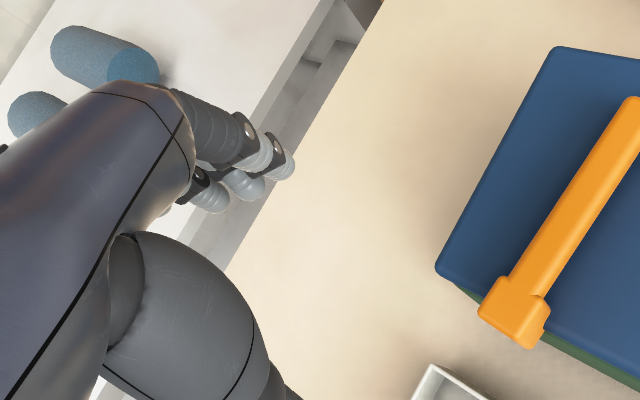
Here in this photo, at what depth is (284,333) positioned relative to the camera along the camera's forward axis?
424mm

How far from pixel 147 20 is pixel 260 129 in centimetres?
37.5

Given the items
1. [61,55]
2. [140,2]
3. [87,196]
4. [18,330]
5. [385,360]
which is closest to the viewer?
[18,330]

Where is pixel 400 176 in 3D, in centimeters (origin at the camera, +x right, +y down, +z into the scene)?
(6.5, -1.9, 42.3)

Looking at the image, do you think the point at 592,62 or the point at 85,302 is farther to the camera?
the point at 592,62

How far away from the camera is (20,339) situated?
0.071 metres

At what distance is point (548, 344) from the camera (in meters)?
0.324

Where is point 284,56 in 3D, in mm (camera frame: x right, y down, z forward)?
(-62, -252, 921)

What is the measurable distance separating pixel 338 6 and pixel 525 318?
0.891 m

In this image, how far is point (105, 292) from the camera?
86mm

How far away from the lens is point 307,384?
397mm

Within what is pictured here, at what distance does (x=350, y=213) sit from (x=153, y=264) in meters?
0.344

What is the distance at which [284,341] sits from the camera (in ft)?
1.383

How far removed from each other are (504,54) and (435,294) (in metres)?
0.199

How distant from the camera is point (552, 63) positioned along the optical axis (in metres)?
0.277

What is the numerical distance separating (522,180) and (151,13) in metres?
1.154

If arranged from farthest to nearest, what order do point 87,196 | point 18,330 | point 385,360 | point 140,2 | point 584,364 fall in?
point 140,2
point 385,360
point 584,364
point 87,196
point 18,330

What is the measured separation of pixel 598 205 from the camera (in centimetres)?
22.5

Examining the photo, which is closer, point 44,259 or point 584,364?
point 44,259

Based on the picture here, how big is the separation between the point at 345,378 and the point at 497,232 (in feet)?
0.596

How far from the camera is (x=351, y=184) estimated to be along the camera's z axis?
0.445 m

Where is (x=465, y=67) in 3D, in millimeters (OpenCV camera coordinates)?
(120, -109, 430)

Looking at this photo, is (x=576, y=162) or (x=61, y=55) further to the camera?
(x=61, y=55)
